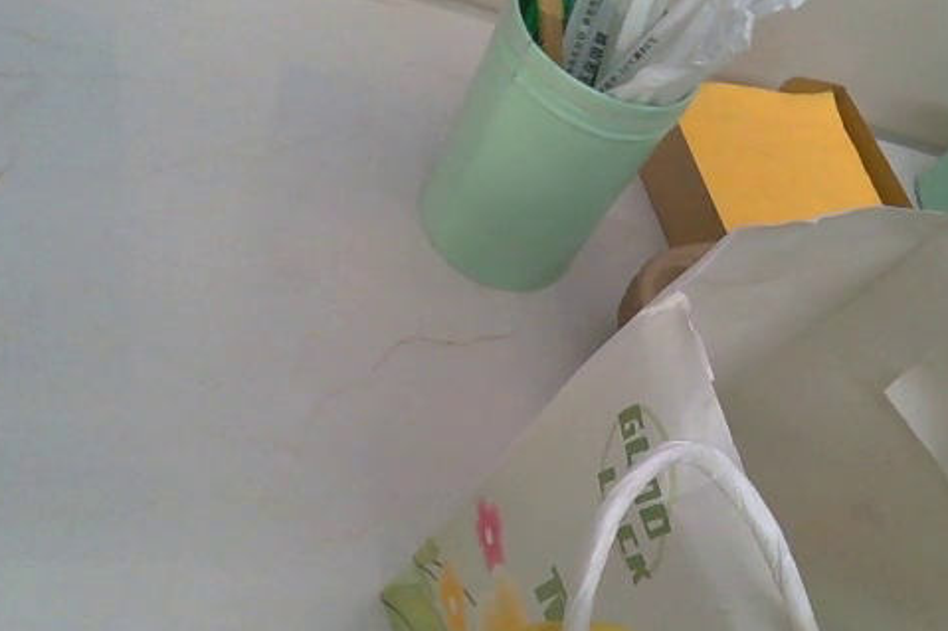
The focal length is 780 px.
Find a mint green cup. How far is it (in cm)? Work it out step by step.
Location: (543, 151)
Edges: (464, 100), (608, 208)
Size in pixels = √((608 − 464)² + (208 − 100)²) = 180 px
Physical size ≈ 9.5 cm
Distance from the camera = focal length × physical size ÷ size in pixels = 780 × 9.5 ÷ 180 = 41.2 cm
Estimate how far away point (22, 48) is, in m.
0.41
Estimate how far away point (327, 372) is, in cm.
40.0
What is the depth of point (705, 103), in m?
0.58
